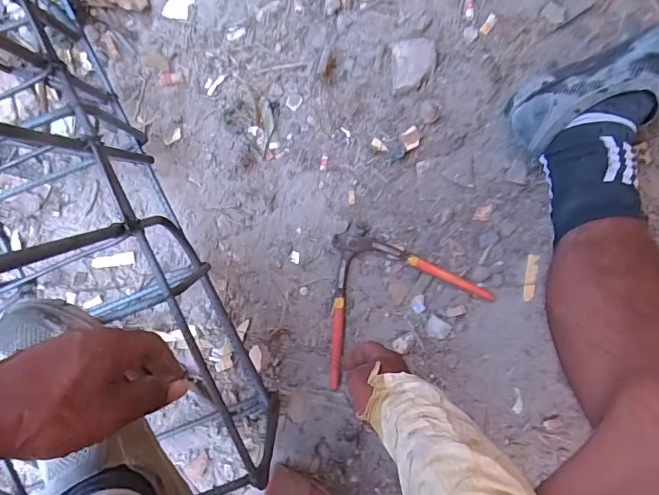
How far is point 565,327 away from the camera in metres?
0.411

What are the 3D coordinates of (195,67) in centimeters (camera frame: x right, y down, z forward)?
(-17.6, -23.6, 61.5)

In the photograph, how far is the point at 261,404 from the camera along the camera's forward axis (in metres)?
0.605

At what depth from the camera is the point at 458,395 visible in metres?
0.617

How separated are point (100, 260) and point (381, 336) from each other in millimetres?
391

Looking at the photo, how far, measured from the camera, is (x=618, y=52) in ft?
1.723

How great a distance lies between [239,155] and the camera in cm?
61.7

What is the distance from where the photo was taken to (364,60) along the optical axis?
1.968 feet

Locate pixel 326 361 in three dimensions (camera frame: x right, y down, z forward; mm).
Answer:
(-4, 153, 628)

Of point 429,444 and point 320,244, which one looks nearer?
point 429,444

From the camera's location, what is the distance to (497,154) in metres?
0.602

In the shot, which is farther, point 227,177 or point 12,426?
point 227,177

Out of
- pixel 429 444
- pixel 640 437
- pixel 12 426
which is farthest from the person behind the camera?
pixel 429 444

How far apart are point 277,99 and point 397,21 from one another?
0.594 ft

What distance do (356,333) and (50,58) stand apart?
447 millimetres

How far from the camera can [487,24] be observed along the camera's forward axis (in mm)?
583

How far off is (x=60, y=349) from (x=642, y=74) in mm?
596

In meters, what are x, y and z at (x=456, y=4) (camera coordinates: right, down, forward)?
(0.159, -0.305, 0.586)

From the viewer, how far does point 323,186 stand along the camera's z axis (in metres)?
0.619

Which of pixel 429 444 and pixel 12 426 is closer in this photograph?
pixel 12 426

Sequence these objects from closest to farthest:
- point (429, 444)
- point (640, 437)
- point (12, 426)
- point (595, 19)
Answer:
1. point (12, 426)
2. point (640, 437)
3. point (429, 444)
4. point (595, 19)

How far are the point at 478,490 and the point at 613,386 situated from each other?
13.3cm

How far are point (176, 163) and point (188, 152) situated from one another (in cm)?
2.2
